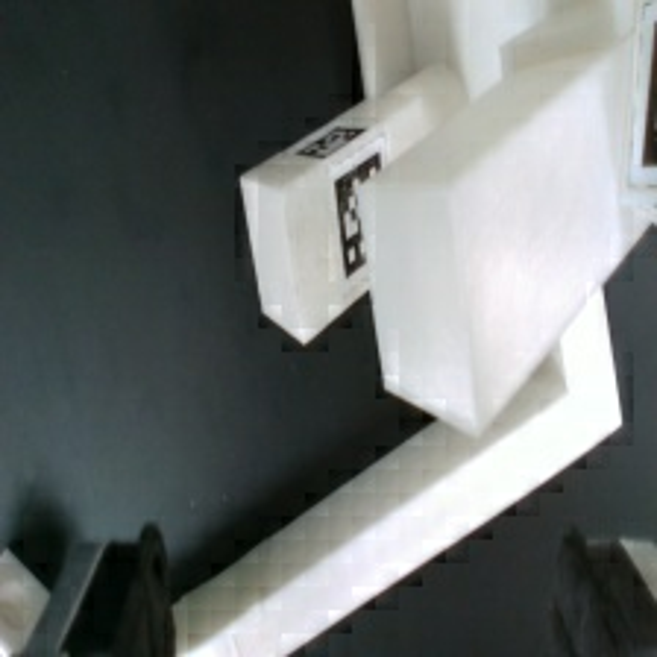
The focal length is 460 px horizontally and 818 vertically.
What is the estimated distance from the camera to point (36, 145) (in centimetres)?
21.2

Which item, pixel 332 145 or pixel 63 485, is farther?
pixel 63 485

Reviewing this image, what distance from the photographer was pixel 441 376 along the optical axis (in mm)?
110

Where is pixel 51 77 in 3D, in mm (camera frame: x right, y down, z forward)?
(-125, -62, 207)

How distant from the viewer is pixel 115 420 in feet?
0.777

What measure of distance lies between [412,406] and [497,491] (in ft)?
0.153

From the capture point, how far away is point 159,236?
22.0 centimetres

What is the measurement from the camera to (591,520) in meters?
0.251

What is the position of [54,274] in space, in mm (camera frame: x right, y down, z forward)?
(-133, -13, 223)

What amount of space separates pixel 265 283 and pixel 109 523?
0.140 meters

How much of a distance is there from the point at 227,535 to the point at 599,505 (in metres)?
0.200

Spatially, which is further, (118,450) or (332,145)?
(118,450)

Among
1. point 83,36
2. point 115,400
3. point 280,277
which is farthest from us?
point 115,400

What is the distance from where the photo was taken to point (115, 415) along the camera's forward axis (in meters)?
0.236

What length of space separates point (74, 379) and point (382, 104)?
16.9cm

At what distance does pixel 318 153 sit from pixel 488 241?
7.7 cm

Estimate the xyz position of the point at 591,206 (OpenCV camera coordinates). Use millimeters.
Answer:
(66, -17, 119)

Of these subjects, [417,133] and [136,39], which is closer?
[417,133]

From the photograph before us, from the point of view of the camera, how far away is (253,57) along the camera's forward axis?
207mm

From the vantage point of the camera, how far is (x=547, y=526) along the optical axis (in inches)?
9.88

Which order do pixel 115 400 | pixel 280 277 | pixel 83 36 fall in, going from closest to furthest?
pixel 280 277
pixel 83 36
pixel 115 400

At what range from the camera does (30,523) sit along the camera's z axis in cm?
24.6

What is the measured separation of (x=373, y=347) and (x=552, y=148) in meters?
0.130
